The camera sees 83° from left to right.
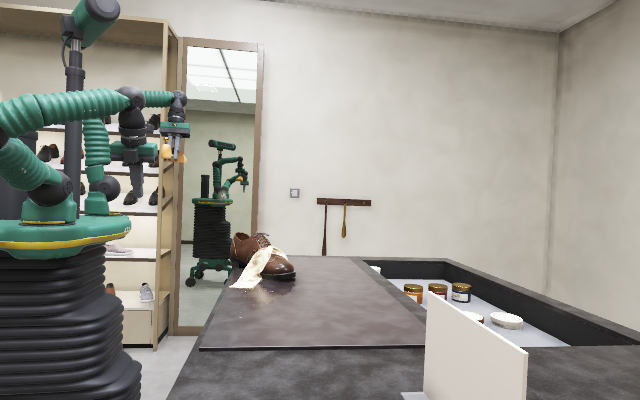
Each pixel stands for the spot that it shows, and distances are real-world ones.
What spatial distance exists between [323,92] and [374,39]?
0.678 meters

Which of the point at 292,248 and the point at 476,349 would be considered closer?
the point at 476,349

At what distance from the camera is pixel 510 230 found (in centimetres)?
350.2

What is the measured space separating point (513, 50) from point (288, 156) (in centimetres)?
237.8

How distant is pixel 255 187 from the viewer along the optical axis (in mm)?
2982

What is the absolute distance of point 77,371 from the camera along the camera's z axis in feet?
3.716

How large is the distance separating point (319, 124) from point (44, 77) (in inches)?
88.76

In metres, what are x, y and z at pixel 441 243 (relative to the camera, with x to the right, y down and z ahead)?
(1.143, 0.409, 3.415)

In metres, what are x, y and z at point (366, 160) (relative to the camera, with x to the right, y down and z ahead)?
(0.423, -0.359, 3.304)

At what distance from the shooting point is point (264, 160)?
3.187 meters

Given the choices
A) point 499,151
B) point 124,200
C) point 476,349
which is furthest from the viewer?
point 499,151

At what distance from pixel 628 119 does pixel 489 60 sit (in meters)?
1.221

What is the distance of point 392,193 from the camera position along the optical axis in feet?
10.967

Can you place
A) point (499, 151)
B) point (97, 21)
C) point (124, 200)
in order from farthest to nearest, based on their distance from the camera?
1. point (499, 151)
2. point (124, 200)
3. point (97, 21)

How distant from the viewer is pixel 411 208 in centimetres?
337.0

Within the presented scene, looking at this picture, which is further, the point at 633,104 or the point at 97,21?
the point at 633,104

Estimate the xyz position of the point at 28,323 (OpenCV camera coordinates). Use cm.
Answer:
(-87.0, 36.9, 108.4)

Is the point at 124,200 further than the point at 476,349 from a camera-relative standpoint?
Yes

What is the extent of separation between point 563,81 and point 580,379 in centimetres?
377.0

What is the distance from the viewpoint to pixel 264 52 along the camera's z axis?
313.0cm

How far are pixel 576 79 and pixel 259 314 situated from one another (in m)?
3.793

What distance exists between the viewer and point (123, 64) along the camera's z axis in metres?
2.992

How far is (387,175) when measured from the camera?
10.933 ft
